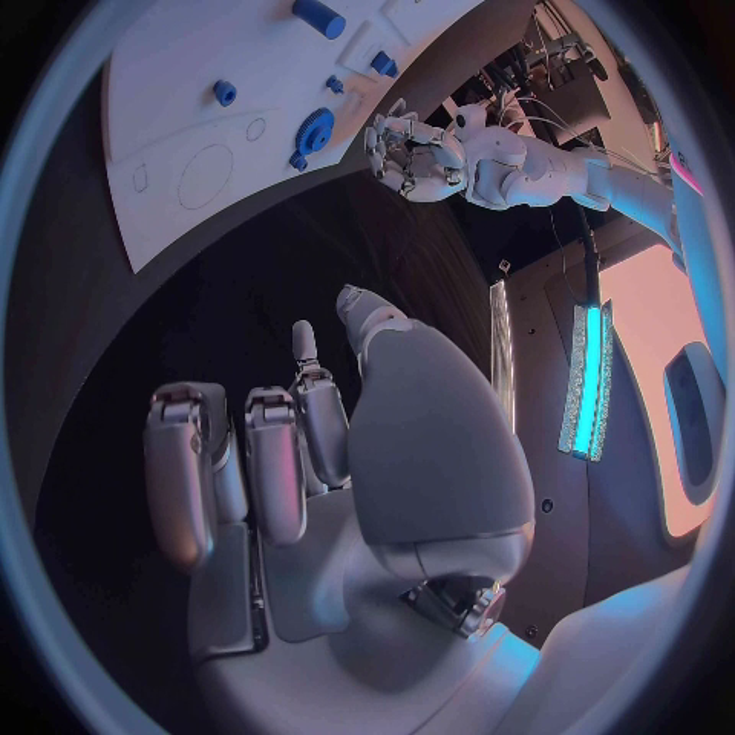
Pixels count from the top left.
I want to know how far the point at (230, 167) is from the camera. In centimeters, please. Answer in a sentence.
The point at (230, 167) lies at roughly 17.1 centimeters from the camera.
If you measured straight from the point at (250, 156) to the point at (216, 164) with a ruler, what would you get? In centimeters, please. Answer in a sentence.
The straight-line distance between the point at (250, 156) and the point at (216, 164) is 4.6 centimeters.
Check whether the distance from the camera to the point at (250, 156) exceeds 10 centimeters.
yes
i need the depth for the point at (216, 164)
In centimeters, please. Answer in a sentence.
The estimated depth of the point at (216, 164) from the camera is 15.3 centimeters.
